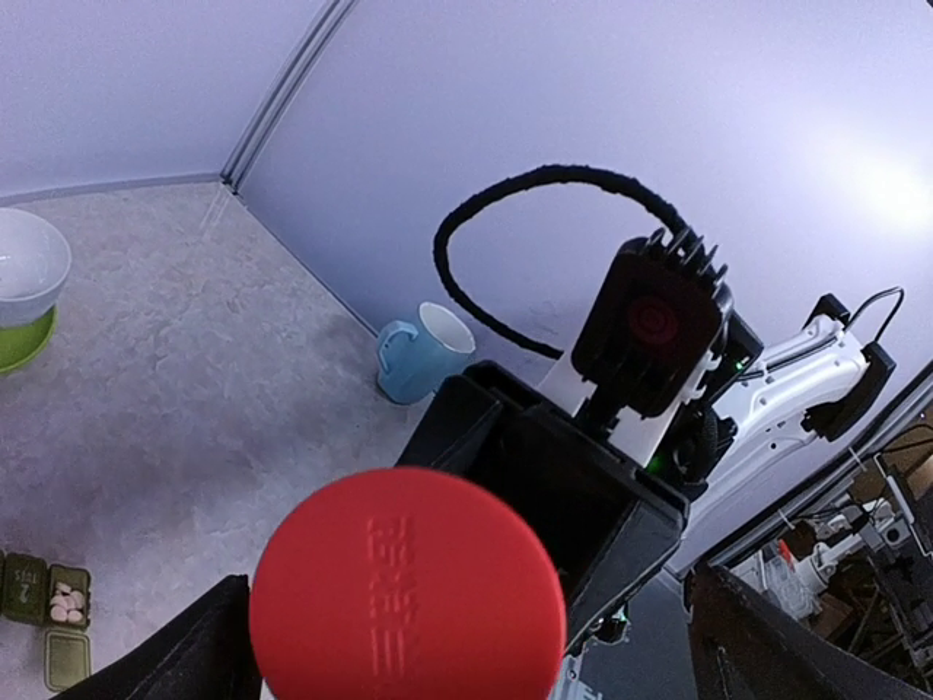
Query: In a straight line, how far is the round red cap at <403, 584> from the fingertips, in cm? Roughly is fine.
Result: 3
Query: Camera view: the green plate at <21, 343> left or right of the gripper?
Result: left
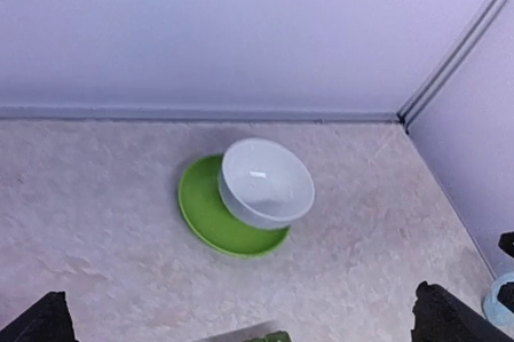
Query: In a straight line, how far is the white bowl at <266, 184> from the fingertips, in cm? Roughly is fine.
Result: 42
